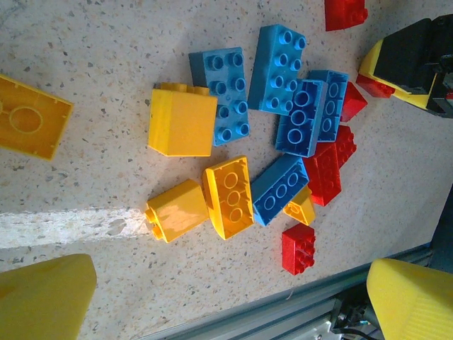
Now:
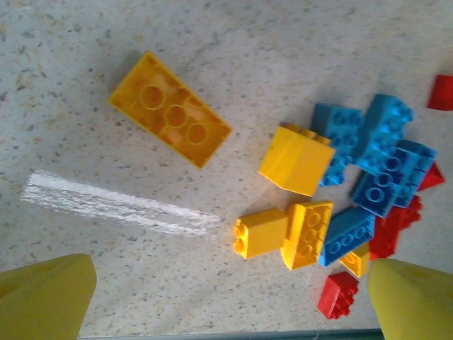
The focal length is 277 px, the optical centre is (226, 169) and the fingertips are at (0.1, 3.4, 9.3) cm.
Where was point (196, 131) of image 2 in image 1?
[25, 117]
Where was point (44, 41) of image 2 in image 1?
out of view
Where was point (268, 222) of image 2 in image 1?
[177, 197]
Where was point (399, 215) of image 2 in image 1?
[332, 151]
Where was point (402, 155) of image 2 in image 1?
[312, 87]
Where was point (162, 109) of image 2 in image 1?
out of view
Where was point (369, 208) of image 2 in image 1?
[294, 152]
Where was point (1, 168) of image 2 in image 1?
out of view
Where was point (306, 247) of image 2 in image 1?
[234, 211]
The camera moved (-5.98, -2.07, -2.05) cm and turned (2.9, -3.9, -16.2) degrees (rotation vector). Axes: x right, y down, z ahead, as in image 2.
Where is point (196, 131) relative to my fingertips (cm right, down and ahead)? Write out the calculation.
In image 1: (25, 117)
Lens distortion: small
Corrected for the turn = (25, 117) rotated by (-2.9, 3.9, 16.2) degrees = (73, 85)
Parallax in x = 73 - 196 = -123 px
Pixels from centre = 73 - 226 = -153 px
Depth = (focal length * move right - pixels from centre * move ahead) / parallax = (277 * (-5.98) - (-153) * (-2.05)) / (-123) = (-1656.46 - 313.65) / (-123) = -1970.11 / (-123) = 16.0 cm
Right of the camera = (x - centre x) * depth / focal length = (196 - 226) * 16.0 / 277 = -1.7 cm
Down from the camera = (y - centre y) * depth / focal length = (131 - 169) * 16.0 / 277 = -2.2 cm
From the fingertips = (right, down, depth) - fingertips = (-1.7, -2.2, 16.0) - (0.1, 3.4, 9.3) = (-1.8, -5.6, 6.7) cm
Would the fingertips close on that exact spot? no
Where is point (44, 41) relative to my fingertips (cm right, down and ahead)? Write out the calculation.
In image 1: out of view, so can't triangulate
Estimated depth ≈ 12.9 cm
Right of the camera ≈ -8.6 cm
Down from the camera ≈ -6.1 cm
From the fingertips = (right, down, depth) - fingertips = (-8.6, -6.1, 12.9) - (0.1, 3.4, 9.3) = (-8.7, -9.5, 3.6) cm
Would the fingertips close on that exact spot? no
